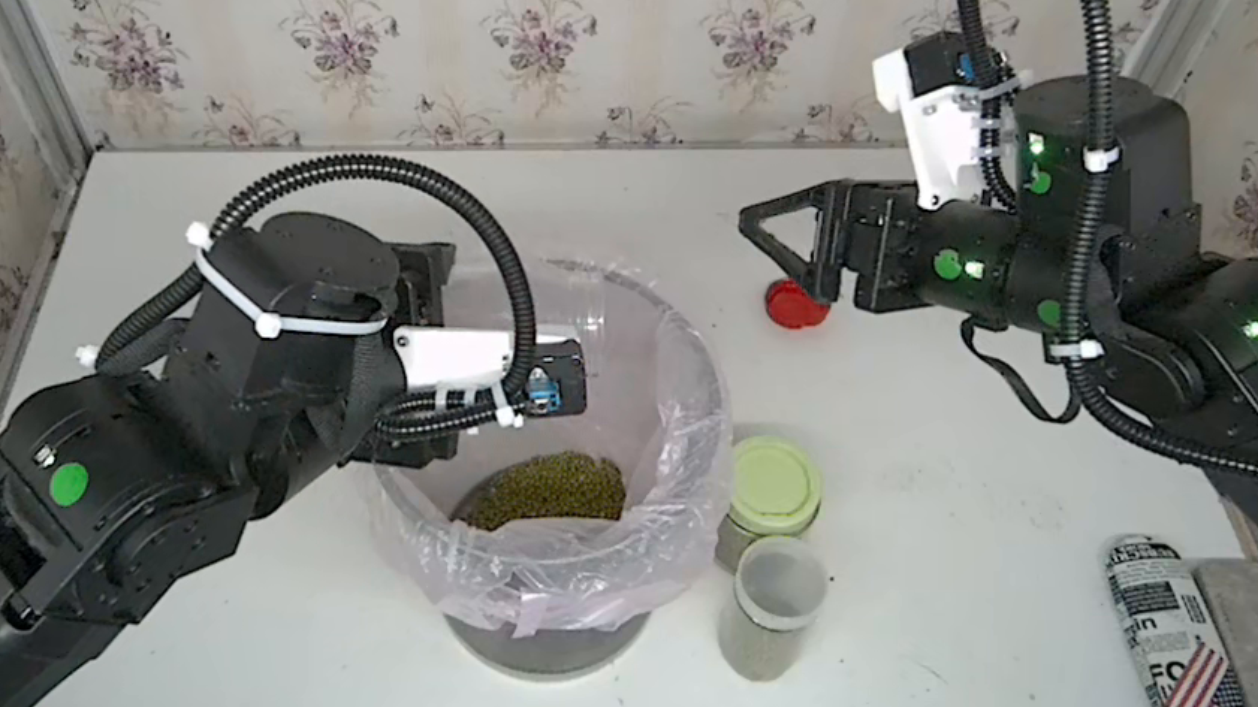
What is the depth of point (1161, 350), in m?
0.45
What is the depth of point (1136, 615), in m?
0.87
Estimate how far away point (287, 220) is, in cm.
44.1
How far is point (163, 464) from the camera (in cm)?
39.6
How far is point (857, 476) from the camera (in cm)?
96.5
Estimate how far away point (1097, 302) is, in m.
0.48
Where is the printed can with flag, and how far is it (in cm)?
(1168, 630), 85.2 cm
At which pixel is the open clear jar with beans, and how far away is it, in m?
(762, 630), 0.786 m
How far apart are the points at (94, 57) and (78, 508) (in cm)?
90.8
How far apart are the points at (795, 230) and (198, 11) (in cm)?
66.4
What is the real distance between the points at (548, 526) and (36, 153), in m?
0.82
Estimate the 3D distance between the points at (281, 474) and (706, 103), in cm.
87.0
